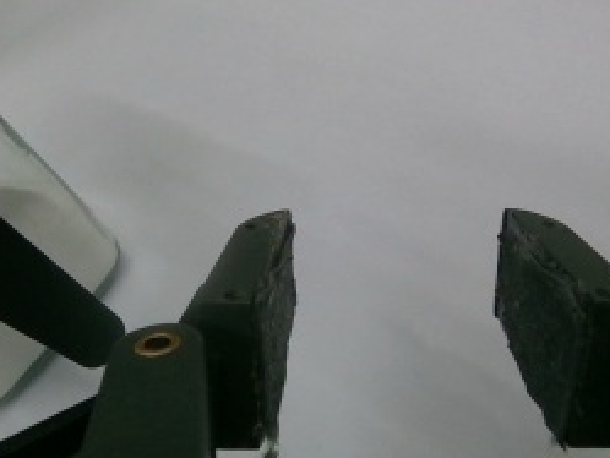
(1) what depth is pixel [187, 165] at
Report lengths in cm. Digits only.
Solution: 22
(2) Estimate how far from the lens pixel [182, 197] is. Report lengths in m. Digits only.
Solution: 0.21
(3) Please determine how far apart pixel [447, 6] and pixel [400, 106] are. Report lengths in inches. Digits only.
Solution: 3
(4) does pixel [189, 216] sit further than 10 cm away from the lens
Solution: Yes
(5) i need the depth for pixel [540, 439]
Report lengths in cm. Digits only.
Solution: 12
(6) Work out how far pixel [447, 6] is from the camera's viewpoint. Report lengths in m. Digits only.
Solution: 0.24
